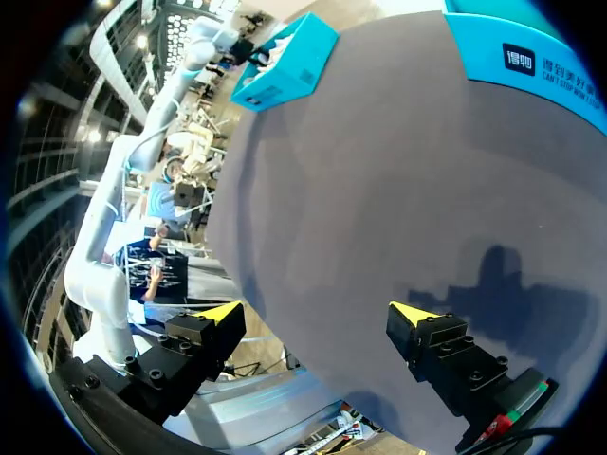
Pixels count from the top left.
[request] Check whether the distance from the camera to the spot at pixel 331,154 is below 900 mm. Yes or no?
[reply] yes
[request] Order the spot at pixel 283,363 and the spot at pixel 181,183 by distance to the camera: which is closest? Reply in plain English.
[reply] It's the spot at pixel 283,363.
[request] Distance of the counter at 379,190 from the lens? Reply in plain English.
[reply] Around 308 mm.
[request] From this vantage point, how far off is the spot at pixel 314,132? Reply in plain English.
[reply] I'd say 437 mm.
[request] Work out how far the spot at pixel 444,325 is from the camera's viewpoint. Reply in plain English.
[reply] Around 65 mm.
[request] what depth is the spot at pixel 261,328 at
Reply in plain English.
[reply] That's 1885 mm.
